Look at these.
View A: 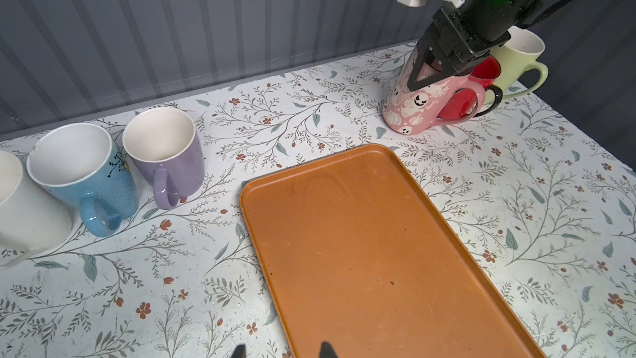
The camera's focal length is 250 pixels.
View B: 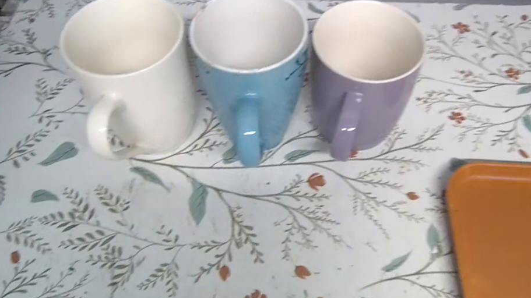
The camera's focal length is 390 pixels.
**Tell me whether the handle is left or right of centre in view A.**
left

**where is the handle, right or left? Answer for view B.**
right

